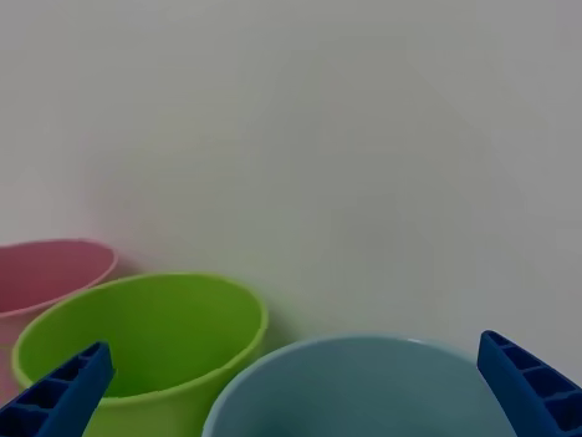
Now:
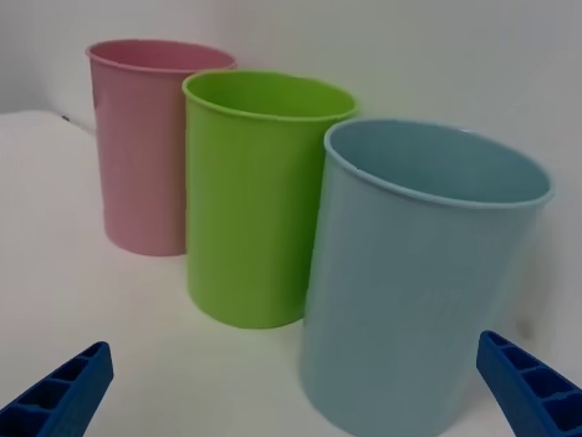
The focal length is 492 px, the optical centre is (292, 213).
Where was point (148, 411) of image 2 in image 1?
out of view
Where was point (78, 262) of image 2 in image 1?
out of view
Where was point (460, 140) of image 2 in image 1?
[408, 354]
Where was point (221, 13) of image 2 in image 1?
[96, 198]
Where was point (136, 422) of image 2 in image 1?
out of view
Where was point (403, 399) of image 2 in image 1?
out of view
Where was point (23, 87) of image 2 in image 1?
out of view
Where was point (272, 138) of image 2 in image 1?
[138, 424]
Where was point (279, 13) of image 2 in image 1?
[157, 194]
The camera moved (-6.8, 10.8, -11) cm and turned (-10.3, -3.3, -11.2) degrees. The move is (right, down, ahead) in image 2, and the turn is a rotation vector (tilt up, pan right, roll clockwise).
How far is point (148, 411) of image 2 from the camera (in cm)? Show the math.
Match in image 1: out of view, so can't triangulate
Depth by eye: about 39.0 cm
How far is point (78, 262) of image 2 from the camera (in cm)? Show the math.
Match in image 1: out of view, so can't triangulate
Depth by eye: about 55.5 cm
